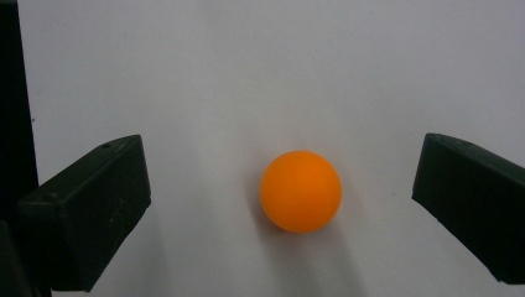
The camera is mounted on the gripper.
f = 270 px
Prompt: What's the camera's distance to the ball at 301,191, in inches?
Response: Estimated at 4.8 in.

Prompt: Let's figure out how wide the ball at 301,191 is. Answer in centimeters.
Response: Maybe 3.9 cm.

